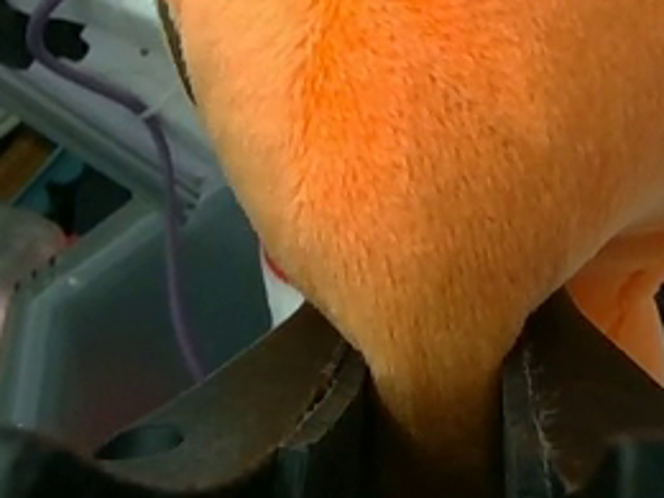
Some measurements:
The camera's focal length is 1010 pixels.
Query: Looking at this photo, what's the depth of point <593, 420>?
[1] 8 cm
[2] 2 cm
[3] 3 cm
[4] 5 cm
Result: [1]
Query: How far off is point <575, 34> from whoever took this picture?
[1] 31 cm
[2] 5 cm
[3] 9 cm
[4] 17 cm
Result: [3]
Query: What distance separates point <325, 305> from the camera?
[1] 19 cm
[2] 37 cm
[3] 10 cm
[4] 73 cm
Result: [3]
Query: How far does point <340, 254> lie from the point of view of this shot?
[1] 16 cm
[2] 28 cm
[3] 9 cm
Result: [3]
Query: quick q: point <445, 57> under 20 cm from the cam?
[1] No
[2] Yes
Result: [2]
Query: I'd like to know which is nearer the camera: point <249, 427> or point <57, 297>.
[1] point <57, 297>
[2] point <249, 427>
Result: [2]
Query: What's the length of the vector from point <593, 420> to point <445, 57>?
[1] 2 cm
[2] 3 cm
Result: [2]
